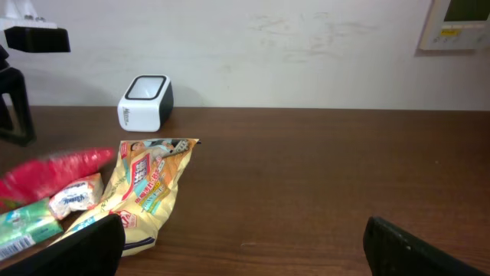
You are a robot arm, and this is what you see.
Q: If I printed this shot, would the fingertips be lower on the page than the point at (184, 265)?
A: no
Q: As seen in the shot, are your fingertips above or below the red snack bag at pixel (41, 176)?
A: below
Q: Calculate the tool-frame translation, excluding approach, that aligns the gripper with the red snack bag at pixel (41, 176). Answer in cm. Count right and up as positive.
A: (-27, -12)
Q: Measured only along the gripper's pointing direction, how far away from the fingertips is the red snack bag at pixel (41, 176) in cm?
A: 21
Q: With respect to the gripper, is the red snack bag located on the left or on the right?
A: left
